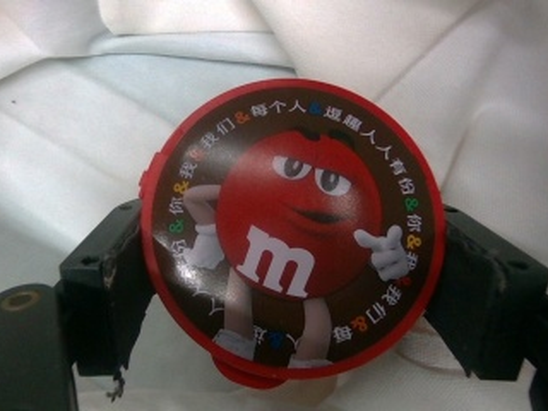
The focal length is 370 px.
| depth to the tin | 8.2 cm |
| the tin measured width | 6.6 cm |
